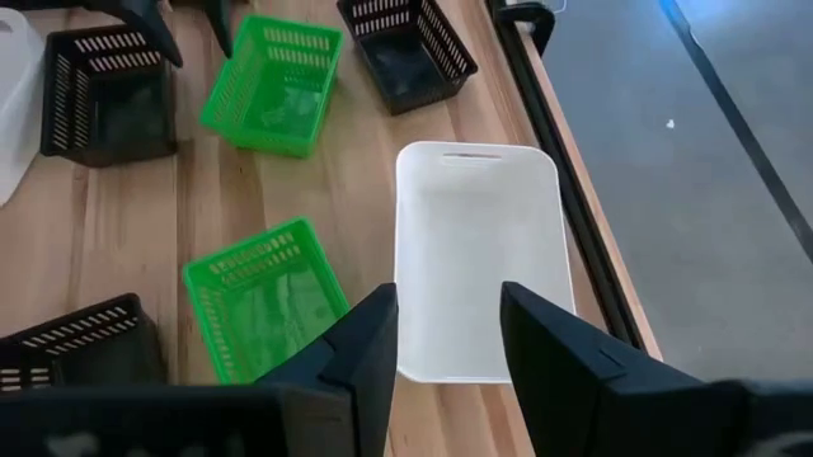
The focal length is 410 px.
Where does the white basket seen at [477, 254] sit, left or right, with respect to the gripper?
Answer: right
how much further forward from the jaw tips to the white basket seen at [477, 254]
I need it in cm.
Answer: 29.4
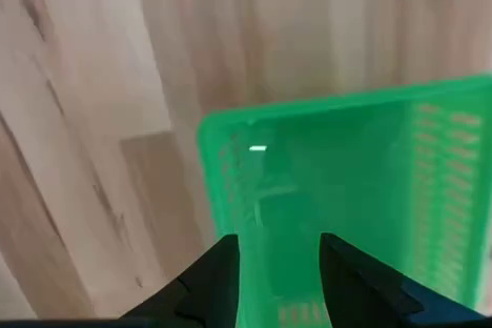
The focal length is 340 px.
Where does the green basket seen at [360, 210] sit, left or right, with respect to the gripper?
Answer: right
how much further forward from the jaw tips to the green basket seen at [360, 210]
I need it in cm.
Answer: 9.2
